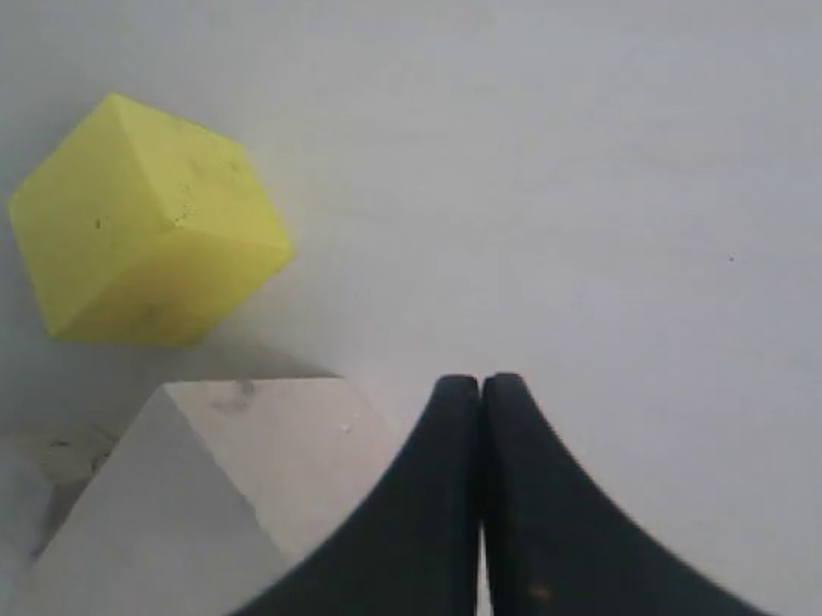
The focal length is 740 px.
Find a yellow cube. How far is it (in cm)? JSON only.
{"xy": [149, 229], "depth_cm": 23.2}
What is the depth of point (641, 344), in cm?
21.4
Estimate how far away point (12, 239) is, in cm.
34.8
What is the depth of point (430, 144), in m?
0.258
